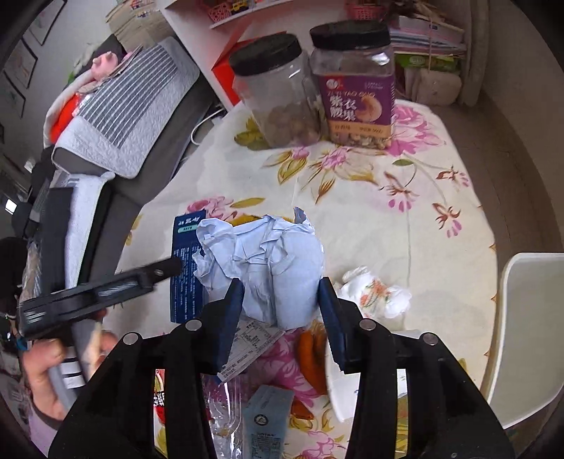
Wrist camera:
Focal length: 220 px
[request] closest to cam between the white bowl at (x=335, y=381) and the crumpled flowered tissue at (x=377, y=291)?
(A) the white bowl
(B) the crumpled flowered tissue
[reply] (A)
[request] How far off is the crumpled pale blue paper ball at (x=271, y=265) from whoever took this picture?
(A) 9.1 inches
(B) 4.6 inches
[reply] (B)
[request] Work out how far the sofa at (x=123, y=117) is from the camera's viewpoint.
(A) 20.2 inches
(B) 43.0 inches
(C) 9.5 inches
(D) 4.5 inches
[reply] (A)
